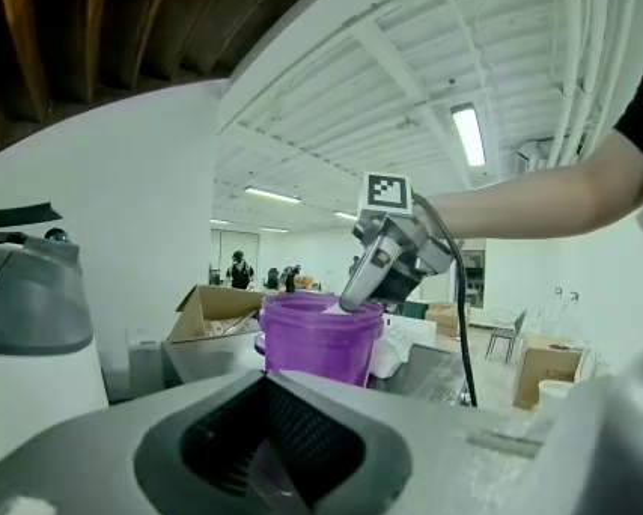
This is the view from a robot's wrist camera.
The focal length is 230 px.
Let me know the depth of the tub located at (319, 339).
Roughly 9.5 in

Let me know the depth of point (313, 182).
Roughly 157.0 in

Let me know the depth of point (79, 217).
Roughly 29.5 in

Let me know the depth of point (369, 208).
Roughly 11.7 in

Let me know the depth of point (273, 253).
Roughly 197.6 in

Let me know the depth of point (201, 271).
Roughly 55.1 in

